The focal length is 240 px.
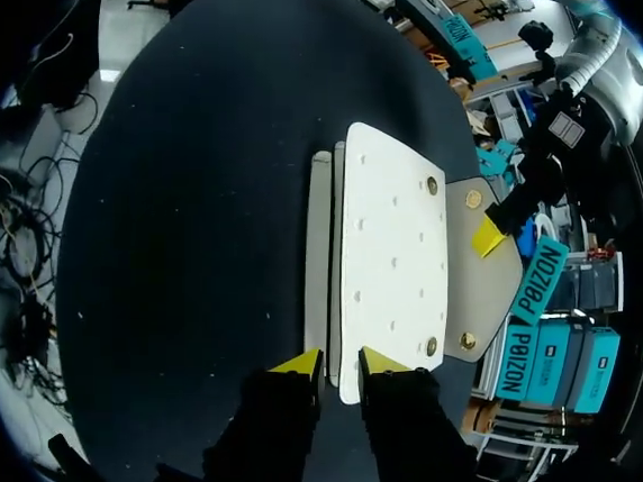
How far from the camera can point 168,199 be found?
134 millimetres

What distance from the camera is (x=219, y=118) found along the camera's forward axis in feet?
0.517

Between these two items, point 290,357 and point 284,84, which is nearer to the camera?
point 290,357

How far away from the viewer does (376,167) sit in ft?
0.570

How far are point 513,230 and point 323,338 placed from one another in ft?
0.602

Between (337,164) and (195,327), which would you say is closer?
(195,327)

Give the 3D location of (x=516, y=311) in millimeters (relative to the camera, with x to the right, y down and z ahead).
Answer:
(788, 273, 693)

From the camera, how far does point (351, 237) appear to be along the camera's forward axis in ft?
0.505

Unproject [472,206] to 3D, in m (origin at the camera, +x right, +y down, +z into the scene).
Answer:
(0.149, -0.038, 0.202)

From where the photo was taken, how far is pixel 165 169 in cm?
13.3

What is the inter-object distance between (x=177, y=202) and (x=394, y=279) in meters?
0.164

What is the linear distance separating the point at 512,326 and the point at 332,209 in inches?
40.04

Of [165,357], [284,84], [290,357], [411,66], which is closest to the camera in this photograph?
[165,357]

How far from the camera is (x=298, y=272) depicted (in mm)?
186

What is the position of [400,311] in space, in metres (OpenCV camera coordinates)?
(0.060, 0.054, 0.169)

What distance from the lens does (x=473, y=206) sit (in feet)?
0.657

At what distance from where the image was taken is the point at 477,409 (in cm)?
66.6

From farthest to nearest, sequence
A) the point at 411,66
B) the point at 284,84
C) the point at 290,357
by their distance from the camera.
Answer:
the point at 411,66 > the point at 284,84 > the point at 290,357

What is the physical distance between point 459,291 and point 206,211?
0.785ft

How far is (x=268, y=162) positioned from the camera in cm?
18.0

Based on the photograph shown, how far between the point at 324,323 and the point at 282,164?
12.9cm

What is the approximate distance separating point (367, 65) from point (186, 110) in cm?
27.1

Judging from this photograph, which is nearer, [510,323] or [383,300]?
[383,300]
